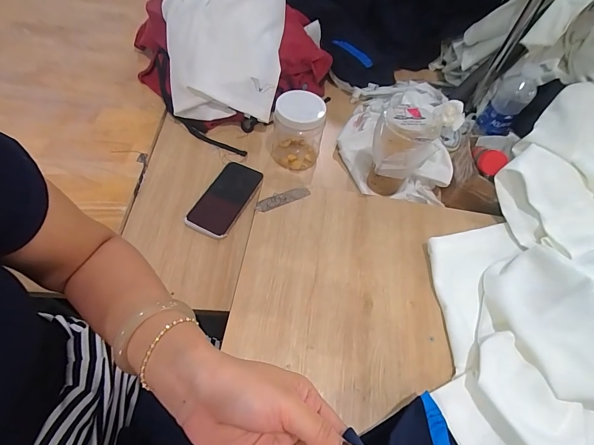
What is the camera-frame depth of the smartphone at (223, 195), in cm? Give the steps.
Edge pixels: (247, 166), (201, 232)
Real size across the line of sight ≈ 14.7 cm
Size in pixels = √((247 - 201)² + (232 - 166)²) = 80 px
Focal length ≈ 320 px
Depth = focal length × real size / size in pixels = 320 × 14.7 / 80 = 58.8 cm
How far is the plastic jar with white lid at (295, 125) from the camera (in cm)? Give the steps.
Edge pixels: (306, 90), (289, 170)
Real size across the line of sight ≈ 16.0 cm
Size in pixels = √((306 - 289)² + (170 - 90)²) = 82 px
Depth = focal length × real size / size in pixels = 320 × 16.0 / 82 = 62.4 cm
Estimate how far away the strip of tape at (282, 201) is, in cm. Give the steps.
Edge pixels: (255, 209), (309, 189)
Real size across the line of sight ≈ 9.9 cm
Size in pixels = √((309 - 255)² + (209 - 189)²) = 58 px
Depth = focal length × real size / size in pixels = 320 × 9.9 / 58 = 54.6 cm
